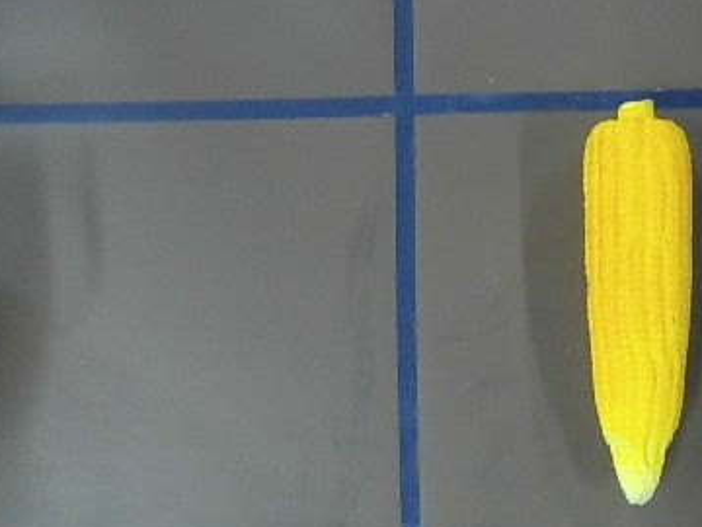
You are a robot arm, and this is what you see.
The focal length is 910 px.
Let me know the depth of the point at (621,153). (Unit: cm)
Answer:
Approximately 41.0cm.
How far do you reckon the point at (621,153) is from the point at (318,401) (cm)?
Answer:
Estimated: 19.1cm.
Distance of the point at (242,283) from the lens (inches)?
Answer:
Somewhere near 18.4in.
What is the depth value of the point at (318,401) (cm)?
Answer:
About 45.9cm from the camera.
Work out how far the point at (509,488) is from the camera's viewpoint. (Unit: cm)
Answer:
Estimated at 44.4cm.
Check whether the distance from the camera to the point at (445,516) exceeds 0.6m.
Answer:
no
